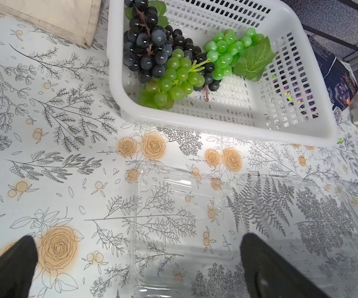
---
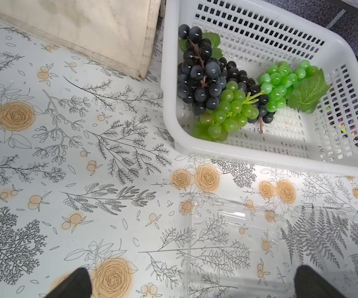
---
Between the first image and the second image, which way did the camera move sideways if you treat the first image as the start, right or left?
Left.
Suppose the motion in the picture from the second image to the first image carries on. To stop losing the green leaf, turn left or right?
Left.
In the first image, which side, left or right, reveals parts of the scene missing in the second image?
Right.
